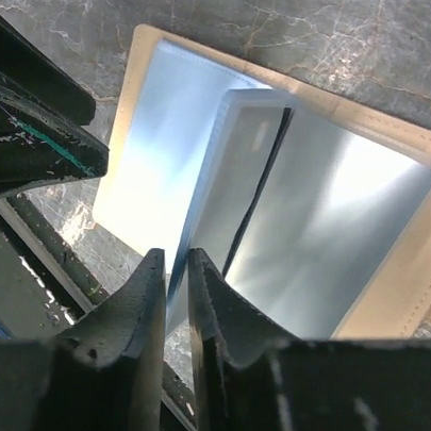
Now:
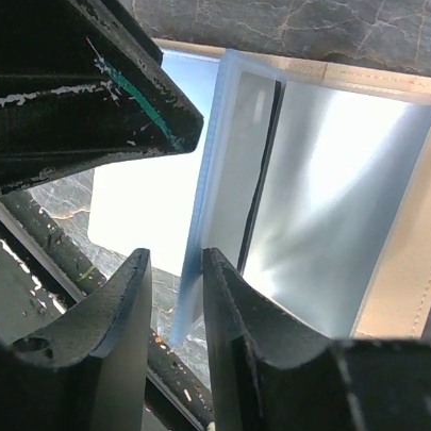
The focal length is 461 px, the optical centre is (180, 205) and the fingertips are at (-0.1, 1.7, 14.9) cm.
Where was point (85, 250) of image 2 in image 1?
[89, 266]
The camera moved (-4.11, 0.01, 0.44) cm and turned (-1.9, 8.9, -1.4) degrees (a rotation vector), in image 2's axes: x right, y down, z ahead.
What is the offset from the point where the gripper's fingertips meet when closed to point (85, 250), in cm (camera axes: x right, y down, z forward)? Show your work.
Match in image 1: (89, 266)
Lens distortion: small
Corrected for the turn = (89, 266) rotated by (1.9, -8.9, 1.4) degrees = (11, 250)
Parallax in x = 11 − 85 = -74 px
Pixels from centre = 11 − 180 = -169 px
Depth = (focal length × move right − pixels from centre × move ahead) ÷ parallax = (461 × (-4.11) − (-169) × 0.44) ÷ (-74) = (-1894.71 − (-74.36)) ÷ (-74) = -1820.35 ÷ (-74) = 24.6 cm
Right of the camera = (x − centre x) × depth ÷ focal length = (85 − 180) × 24.6 ÷ 461 = -5.1 cm
Down from the camera = (y − centre y) × depth ÷ focal length = (250 − 205) × 24.6 ÷ 461 = 2.4 cm
From the fingertips = (right, down, depth) − fingertips = (-5.1, 2.4, 24.6) − (-0.1, 1.7, 14.9) = (-5.0, 0.7, 9.7) cm
Would closing now pinch that exact spot? no
